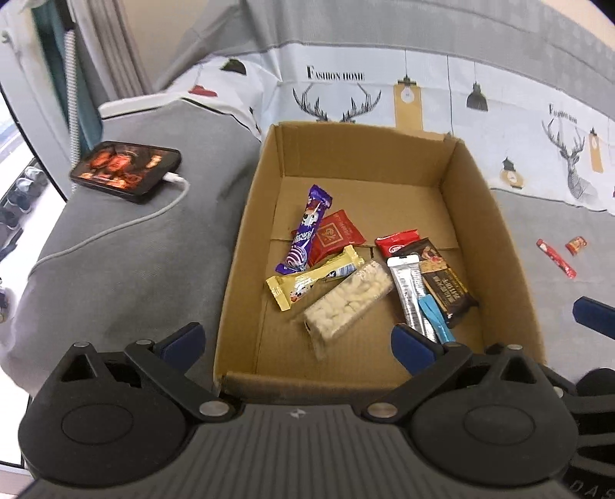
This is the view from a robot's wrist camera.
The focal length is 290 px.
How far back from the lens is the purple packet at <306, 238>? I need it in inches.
13.3 inches or so.

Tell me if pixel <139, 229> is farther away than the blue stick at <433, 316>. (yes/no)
No.

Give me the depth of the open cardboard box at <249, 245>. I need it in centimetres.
I'd say 28.1 centimetres.

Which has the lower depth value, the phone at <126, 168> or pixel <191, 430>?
Going with pixel <191, 430>.

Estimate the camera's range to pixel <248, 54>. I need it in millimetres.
Maybe 507 millimetres.

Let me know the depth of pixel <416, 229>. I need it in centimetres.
It's about 38.6 centimetres away.

